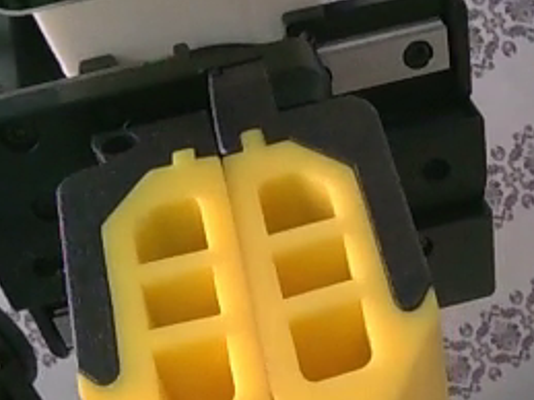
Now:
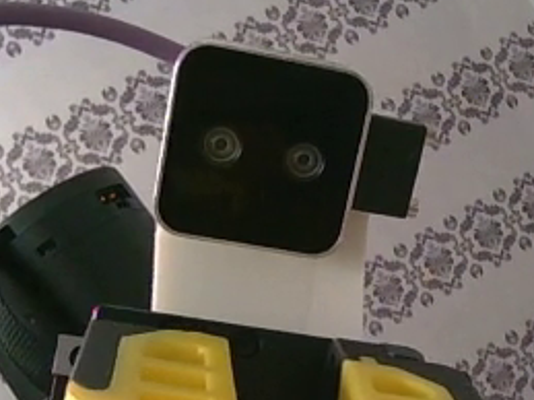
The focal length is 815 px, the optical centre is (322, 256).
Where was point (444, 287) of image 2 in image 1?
[528, 34]
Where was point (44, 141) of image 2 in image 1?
out of view
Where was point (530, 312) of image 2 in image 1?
out of view
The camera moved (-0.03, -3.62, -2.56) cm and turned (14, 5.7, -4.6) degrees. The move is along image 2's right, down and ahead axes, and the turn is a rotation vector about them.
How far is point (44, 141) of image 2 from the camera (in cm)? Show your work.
Same point in image 1: out of view, so can't triangulate
Estimated depth: about 77.8 cm
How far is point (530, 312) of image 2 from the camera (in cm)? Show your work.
Same point in image 1: out of view, so can't triangulate
Estimated depth: about 84.4 cm
